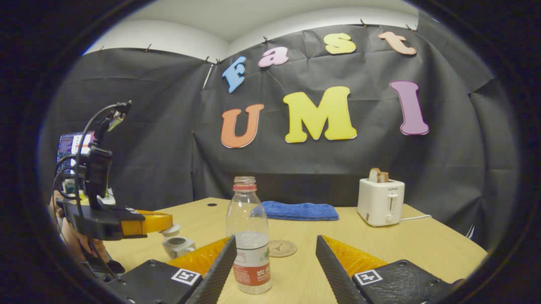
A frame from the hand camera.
[request] Could you work out the distance between the point at (217, 117) and the white toaster at (380, 201)? In mm, please. Answer in JSON.
[reply] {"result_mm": 1100}
[request] Quick one: how much further out is the point at (343, 140) than the point at (217, 256)? In mm, please. Answer in JSON.
[reply] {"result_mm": 566}
[request] I want to know how far the white toaster at (380, 201) is from the camera. In mm, please. Answer in JSON.
[reply] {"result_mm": 373}
[request] Which of these is closer to the viewer: the point at (363, 97) or the point at (341, 275)? Answer in JSON.
[reply] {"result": "point at (341, 275)"}
[request] does the camera sit more than 500 mm from the point at (180, 192)
Answer in JSON.
[reply] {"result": true}
